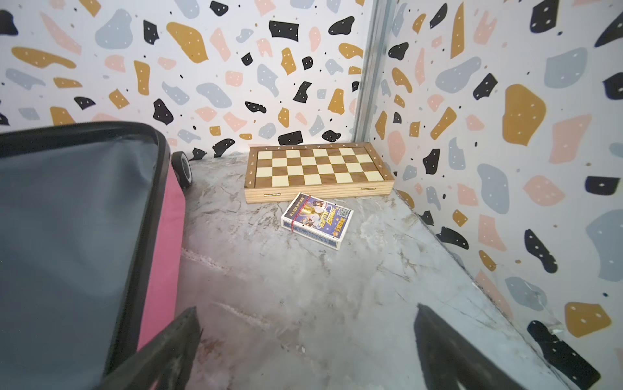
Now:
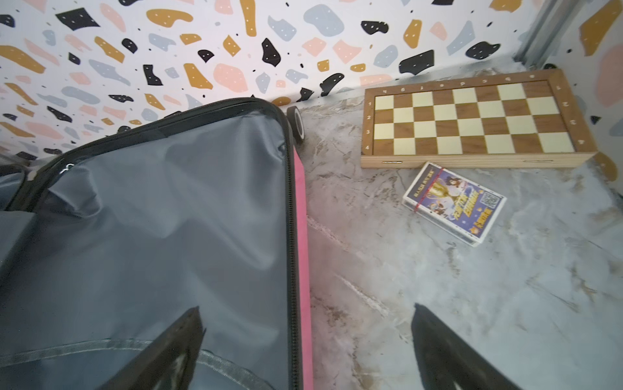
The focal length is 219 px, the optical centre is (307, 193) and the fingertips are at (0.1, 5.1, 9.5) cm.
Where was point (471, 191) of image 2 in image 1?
[331, 208]
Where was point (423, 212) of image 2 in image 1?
[298, 227]
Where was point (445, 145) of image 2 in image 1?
[310, 179]
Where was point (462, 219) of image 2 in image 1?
[326, 227]
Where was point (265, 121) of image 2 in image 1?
[142, 146]
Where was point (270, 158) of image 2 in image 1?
[141, 179]
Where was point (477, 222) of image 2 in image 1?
[337, 227]
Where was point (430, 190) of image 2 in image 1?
[302, 210]
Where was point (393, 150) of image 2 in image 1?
[271, 184]
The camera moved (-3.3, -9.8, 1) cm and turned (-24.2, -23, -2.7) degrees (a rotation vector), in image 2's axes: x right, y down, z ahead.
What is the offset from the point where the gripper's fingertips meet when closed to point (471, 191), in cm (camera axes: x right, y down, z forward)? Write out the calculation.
Same point in image 1: (331, 208)
Lens distortion: small
Corrected for the turn = (331, 208) rotated by (24.2, 23, 2.7) degrees = (438, 110)
Parallax in y = 110 − 191 = -81 px
Pixels from centre = 110 − 193 = -83 px
Depth = (focal length × move down − pixels from centre × move ahead) ÷ parallax = (219 × (-9.8) − (-83) × 1) ÷ (-81) = (-2146.2 − (-83)) ÷ (-81) = -2063.2 ÷ (-81) = 25.5 cm
Right of the camera ≈ 19.3 cm
Down from the camera ≈ -0.2 cm
From the fingertips = (right, down, depth) − fingertips = (19.3, -0.2, 25.5) − (0.1, 5.1, 9.5) = (19.2, -5.3, 16.0) cm
If I closed now, would that point be between the fingertips? no
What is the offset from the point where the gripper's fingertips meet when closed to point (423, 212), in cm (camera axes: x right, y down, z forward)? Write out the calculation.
Same point in image 1: (298, 227)
Lens distortion: small
Corrected for the turn = (298, 227) rotated by (24.2, 23, 2.7) degrees = (393, 132)
Parallax in y = 132 − 212 = -80 px
Pixels from centre = 132 − 193 = -61 px
Depth = (focal length × move down − pixels from centre × move ahead) ÷ parallax = (219 × (-9.8) − (-61) × 1) ÷ (-80) = (-2146.2 − (-61)) ÷ (-80) = -2085.2 ÷ (-80) = 26.1 cm
Right of the camera ≈ 13.9 cm
Down from the camera ≈ 2.1 cm
From the fingertips = (right, down, depth) − fingertips = (13.9, 2.1, 26.1) − (0.1, 5.1, 9.5) = (13.8, -3.0, 16.6) cm
If I closed now, would that point be between the fingertips? no
